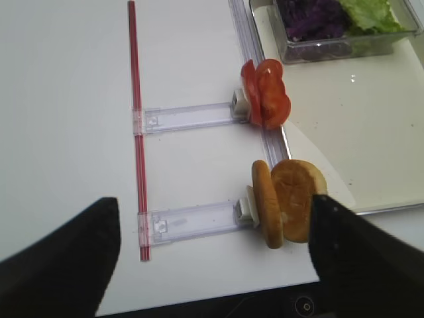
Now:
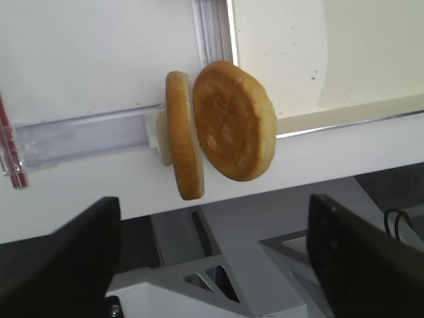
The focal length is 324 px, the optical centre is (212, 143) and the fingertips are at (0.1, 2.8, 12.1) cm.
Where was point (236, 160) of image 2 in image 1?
[304, 218]
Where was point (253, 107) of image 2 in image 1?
[308, 172]
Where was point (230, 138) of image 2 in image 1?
[297, 203]
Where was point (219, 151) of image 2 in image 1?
[290, 220]
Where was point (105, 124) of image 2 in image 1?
[207, 212]
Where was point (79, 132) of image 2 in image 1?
[189, 217]
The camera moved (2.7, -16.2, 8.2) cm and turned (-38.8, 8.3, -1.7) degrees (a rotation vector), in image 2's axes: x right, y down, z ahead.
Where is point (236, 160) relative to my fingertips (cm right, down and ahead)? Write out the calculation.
In image 1: (304, 218)
Lens distortion: small
Without the rotation = (304, 218) rotated by (38.8, -8.3, 1.7) degrees = (259, -10)
Shift in y = -10 - 160 = -170 px
Pixels from centre = -10 - 143 = -153 px
Depth = (focal length * move down - pixels from centre * move ahead) / shift = (324 * (-16.2) - (-153) * 8.2) / (-170) = (-5248.8 - (-1254.6)) / (-170) = -3994.2 / (-170) = 23.5 cm
Right of the camera = (x - centre x) * depth / focal length = (236 - 212) * 23.5 / 324 = 1.7 cm
Down from the camera = (y - centre y) * depth / focal length = (160 - 143) * 23.5 / 324 = 1.2 cm
From the fingertips = (right, down, depth) - fingertips = (1.7, 1.2, 23.5) - (0.1, 2.8, 12.1) = (1.6, -1.6, 11.4) cm
Would the fingertips close on that exact spot? no
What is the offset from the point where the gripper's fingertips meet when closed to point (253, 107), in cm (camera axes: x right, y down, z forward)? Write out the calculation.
In image 1: (308, 172)
Lens distortion: small
Without the rotation = (308, 172) rotated by (38.8, -8.3, 1.7) degrees = (273, -67)
Shift in y = -67 - 107 = -174 px
Pixels from centre = -67 - 143 = -210 px
Depth = (focal length * move down - pixels from centre * move ahead) / shift = (324 * (-16.2) - (-210) * 8.2) / (-174) = (-5248.8 - (-1722)) / (-174) = -3526.8 / (-174) = 20.3 cm
Right of the camera = (x - centre x) * depth / focal length = (253 - 212) * 20.3 / 324 = 2.6 cm
Down from the camera = (y - centre y) * depth / focal length = (107 - 143) * 20.3 / 324 = -2.3 cm
From the fingertips = (right, down, depth) - fingertips = (2.6, -2.3, 20.3) - (0.1, 2.8, 12.1) = (2.5, -5.1, 8.2) cm
Would the fingertips close on that exact spot? no
